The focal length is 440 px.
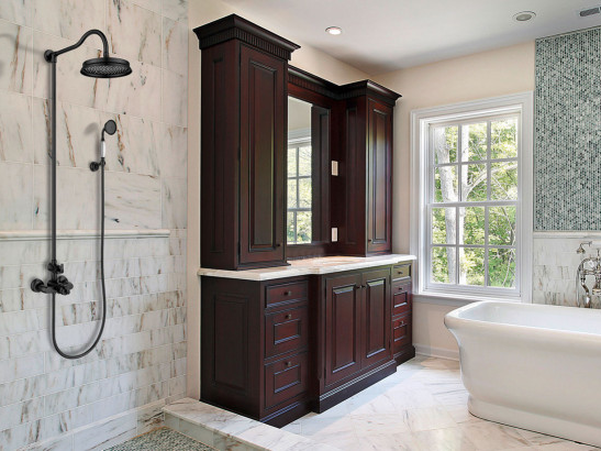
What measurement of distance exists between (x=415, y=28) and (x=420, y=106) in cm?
96

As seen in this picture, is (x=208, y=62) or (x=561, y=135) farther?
(x=561, y=135)

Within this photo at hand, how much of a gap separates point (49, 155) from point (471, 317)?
2916mm

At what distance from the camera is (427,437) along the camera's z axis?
2.58 metres

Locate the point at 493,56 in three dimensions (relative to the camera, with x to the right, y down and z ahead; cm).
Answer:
(169, -147, 388)

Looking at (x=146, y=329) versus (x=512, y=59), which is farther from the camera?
(x=512, y=59)

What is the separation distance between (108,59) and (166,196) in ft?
3.05

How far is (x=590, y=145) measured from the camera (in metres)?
3.44

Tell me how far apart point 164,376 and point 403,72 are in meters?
3.49

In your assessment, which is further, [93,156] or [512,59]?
[512,59]

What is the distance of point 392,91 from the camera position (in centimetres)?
423

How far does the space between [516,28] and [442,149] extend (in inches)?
47.3

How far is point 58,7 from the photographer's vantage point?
2195 millimetres

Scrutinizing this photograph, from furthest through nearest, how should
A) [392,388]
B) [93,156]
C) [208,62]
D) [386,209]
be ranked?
[386,209], [392,388], [208,62], [93,156]

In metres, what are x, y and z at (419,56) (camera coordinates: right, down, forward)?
(1.08, -1.54, 4.05)

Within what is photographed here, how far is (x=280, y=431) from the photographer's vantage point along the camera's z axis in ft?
7.82

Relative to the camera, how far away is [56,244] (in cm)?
217

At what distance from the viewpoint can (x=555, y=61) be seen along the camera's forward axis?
11.7 feet

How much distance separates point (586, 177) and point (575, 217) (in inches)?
12.4

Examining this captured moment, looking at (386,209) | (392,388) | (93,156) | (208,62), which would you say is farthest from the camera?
(386,209)

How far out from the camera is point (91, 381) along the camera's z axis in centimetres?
231

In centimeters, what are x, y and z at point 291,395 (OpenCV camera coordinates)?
(-5, 106, 276)

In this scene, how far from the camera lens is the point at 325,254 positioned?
3855mm
